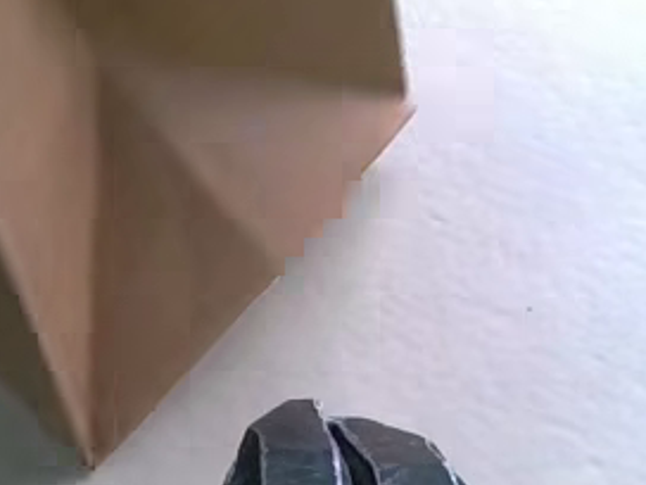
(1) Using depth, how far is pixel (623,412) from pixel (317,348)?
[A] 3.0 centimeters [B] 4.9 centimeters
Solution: B
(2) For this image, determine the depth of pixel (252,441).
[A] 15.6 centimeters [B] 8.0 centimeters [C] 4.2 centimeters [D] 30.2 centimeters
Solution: B
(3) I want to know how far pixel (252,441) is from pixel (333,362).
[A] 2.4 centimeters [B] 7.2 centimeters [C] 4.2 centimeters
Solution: B
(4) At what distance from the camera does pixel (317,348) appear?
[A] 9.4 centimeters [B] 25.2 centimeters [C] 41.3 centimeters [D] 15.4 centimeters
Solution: D
